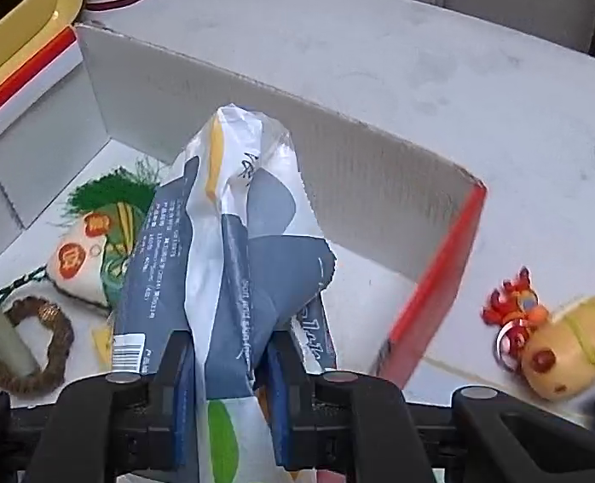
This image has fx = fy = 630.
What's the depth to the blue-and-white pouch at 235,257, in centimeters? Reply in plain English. From where the picture was taken, the blue-and-white pouch at 235,257 is about 11.9 centimeters away.
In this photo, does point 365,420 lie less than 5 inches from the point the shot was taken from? Yes
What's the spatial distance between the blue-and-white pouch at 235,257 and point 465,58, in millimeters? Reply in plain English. The distance separating the blue-and-white pouch at 235,257 and point 465,58 is roughly 427 millimeters.
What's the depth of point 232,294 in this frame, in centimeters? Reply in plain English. Point 232,294 lies at roughly 12.1 centimeters from the camera.
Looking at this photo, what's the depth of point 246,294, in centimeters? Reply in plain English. In this image, the depth of point 246,294 is roughly 12.1 centimeters.
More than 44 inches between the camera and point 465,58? No
